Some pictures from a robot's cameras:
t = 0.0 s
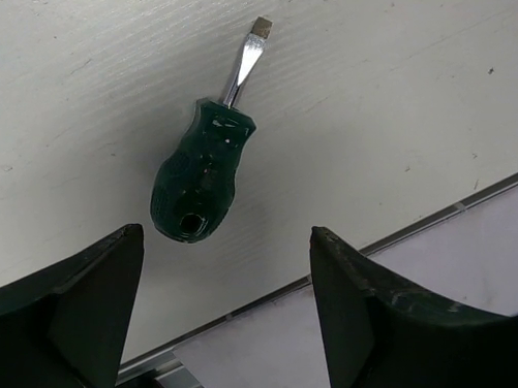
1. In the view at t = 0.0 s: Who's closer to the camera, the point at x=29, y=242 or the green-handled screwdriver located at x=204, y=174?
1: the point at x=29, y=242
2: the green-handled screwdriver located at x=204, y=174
2
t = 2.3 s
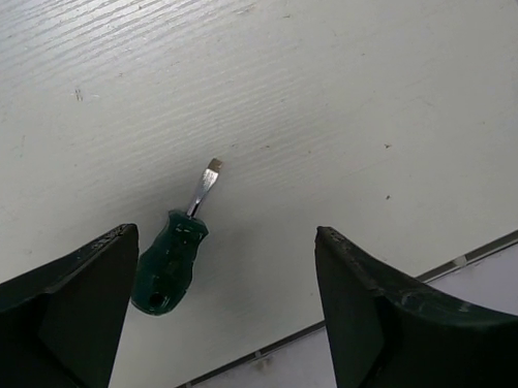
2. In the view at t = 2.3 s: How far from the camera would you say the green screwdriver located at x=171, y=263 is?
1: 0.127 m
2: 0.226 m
2
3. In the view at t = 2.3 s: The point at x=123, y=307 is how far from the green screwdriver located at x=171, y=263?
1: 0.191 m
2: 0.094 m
2
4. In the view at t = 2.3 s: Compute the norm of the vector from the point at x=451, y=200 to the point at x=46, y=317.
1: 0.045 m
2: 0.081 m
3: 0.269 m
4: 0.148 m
3
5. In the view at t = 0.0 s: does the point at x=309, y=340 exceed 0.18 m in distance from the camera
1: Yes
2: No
1
